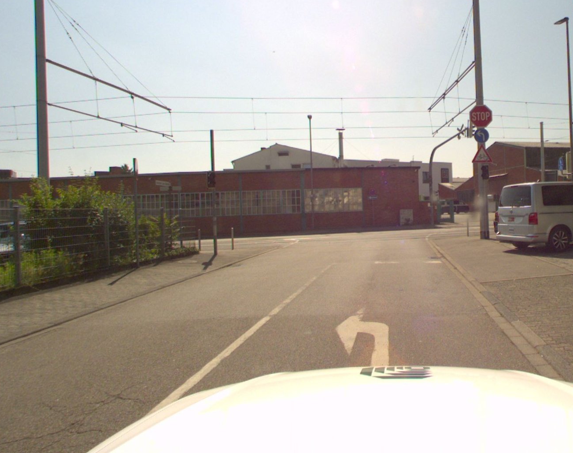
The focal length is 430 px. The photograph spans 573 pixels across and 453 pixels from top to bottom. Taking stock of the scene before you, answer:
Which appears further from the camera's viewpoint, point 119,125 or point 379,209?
point 379,209

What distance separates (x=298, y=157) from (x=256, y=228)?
17916 millimetres

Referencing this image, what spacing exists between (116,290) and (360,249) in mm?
8775

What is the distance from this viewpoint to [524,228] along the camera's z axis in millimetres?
10411

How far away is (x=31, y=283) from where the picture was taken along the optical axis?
9.92m

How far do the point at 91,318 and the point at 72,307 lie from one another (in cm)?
100

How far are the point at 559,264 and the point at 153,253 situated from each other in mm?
12398

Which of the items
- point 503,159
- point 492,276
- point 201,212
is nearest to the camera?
point 492,276

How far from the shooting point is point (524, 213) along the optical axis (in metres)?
10.5

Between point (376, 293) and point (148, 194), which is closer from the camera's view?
point (376, 293)

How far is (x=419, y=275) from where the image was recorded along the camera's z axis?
9171 millimetres

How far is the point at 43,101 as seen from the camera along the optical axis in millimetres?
17249

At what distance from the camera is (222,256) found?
51.4 ft

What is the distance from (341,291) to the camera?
786cm

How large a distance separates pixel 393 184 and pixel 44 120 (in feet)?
84.0

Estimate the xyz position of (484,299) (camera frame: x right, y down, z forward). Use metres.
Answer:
(3.26, 1.21, 6.55)

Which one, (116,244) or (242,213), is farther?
(242,213)

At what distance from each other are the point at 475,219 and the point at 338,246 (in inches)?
1040

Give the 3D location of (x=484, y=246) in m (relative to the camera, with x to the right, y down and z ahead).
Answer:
(6.57, 0.70, 13.14)

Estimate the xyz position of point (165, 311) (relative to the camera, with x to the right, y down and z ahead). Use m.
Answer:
(-1.78, 1.30, 7.47)

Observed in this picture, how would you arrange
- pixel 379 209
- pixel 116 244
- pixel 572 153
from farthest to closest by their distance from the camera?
pixel 379 209, pixel 572 153, pixel 116 244

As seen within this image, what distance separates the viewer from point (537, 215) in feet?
33.3

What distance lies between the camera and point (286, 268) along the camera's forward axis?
11687 mm
